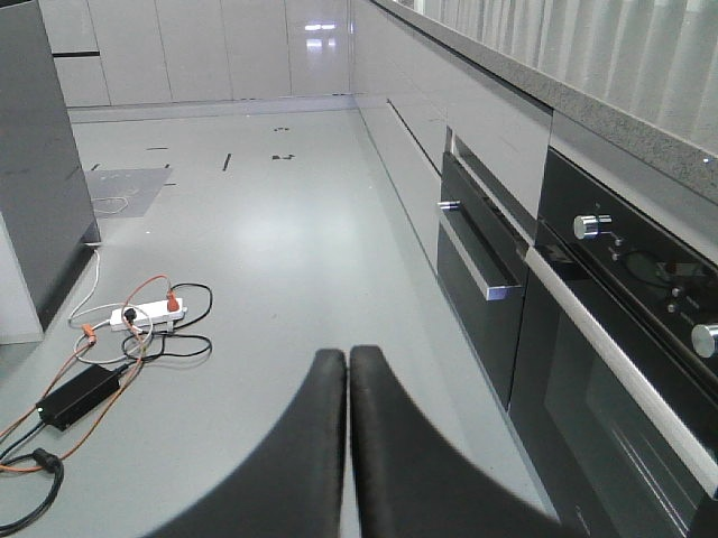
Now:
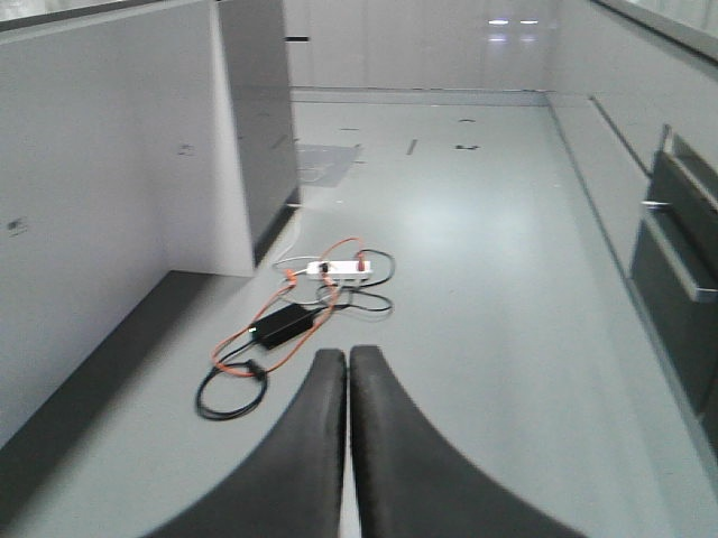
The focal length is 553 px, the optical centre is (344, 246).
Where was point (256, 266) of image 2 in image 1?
[45, 326]
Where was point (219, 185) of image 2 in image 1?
out of view
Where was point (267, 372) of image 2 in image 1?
[61, 460]
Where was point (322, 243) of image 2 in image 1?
[128, 285]
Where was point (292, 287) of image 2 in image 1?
[92, 344]
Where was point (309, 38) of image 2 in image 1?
[99, 52]
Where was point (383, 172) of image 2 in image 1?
[196, 192]
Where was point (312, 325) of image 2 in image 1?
[118, 387]
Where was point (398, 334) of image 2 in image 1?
[218, 378]
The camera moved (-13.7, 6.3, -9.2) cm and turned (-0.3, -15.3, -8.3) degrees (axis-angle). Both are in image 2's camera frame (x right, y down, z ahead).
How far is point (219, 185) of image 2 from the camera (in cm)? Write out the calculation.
Match in image 1: out of view, so can't triangulate
Depth ≈ 177.6 cm
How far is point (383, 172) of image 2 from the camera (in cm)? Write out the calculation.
Match in image 1: (196, 192)
Lens distortion: small
Corrected for the turn = (196, 192) rotated by (0.3, 15.3, 8.3) degrees = (356, 181)
Disparity in x = 356 − 383 = -27 px
Pixels from centre = 356 − 344 = 12 px
Depth = (focal length × move right − pixels from centre × move ahead) / disparity = (553 × (-13.7) − 12 × (-9.2)) / (-27) = (-7576.1 − (-110.4)) / (-27) = -7465.7 / (-27) = 276.5 cm
